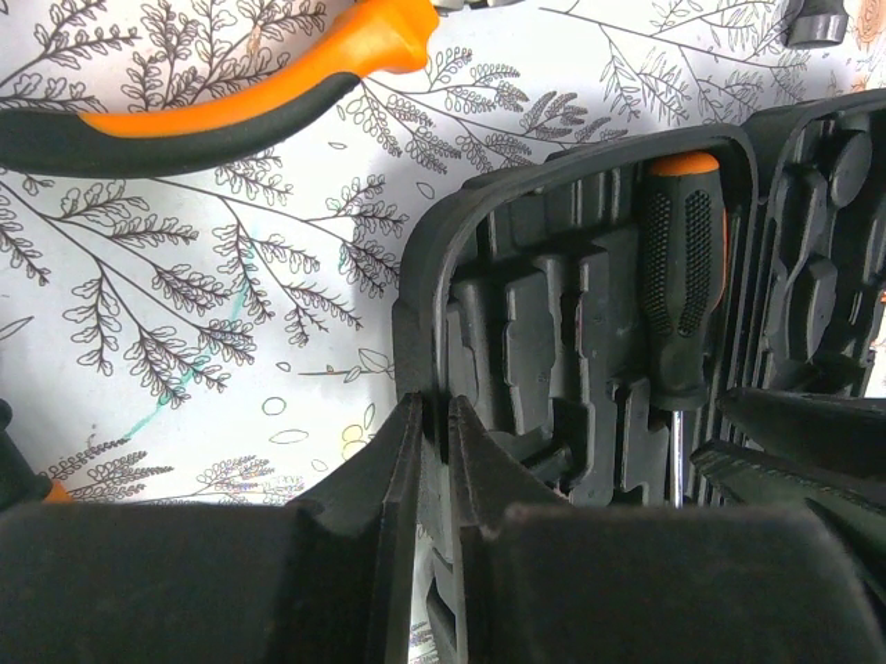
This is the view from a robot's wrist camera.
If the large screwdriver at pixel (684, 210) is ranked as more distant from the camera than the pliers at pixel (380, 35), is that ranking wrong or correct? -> correct
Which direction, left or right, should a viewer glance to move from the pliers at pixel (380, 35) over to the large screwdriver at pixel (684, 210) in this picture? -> right
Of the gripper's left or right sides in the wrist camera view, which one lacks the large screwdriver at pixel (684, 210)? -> left
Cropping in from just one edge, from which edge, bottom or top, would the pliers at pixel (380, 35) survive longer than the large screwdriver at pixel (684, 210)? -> bottom
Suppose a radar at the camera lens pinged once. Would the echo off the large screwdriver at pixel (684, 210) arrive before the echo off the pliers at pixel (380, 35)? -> no
